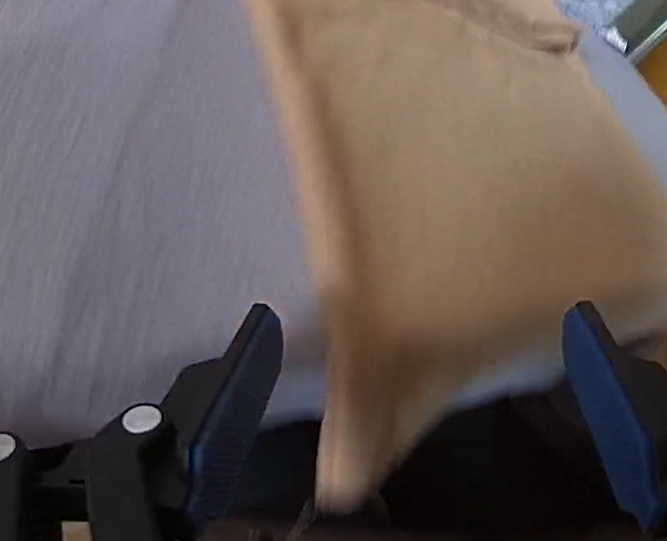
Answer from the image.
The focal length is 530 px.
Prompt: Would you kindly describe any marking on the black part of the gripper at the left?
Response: It has round, whitish dots on it.

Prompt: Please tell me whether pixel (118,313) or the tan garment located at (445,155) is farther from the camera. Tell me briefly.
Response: It's the tan garment located at (445,155).

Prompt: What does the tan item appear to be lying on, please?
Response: A grey, cloth-like surface

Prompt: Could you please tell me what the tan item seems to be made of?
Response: Soft fabric

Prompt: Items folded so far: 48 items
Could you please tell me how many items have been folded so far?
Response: 48 items

